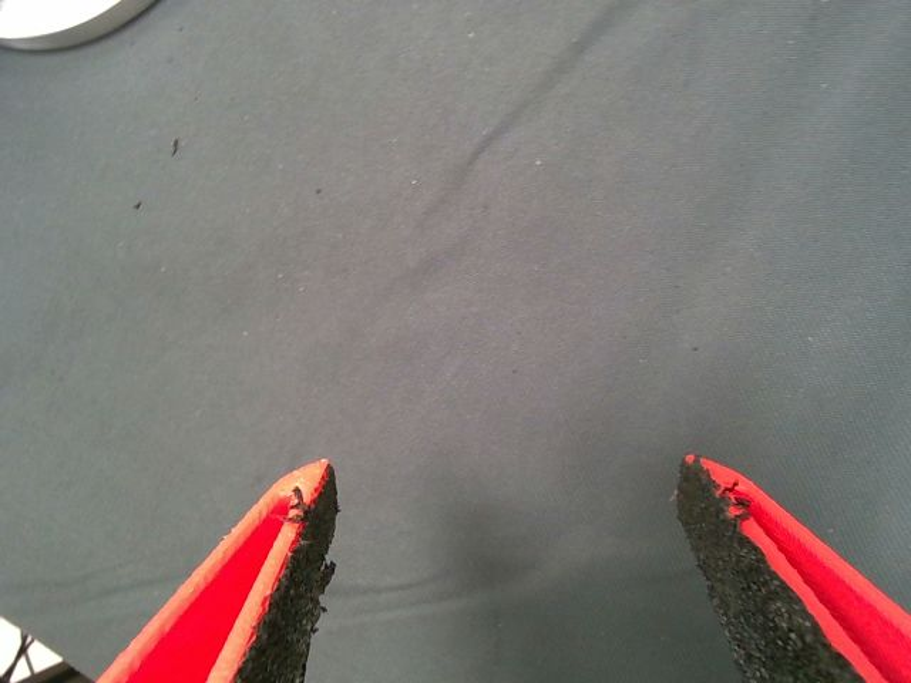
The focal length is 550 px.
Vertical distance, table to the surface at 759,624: 3.3 in.
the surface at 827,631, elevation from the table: 3.7 in.
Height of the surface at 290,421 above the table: 0.0 in.
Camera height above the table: 6.4 in.
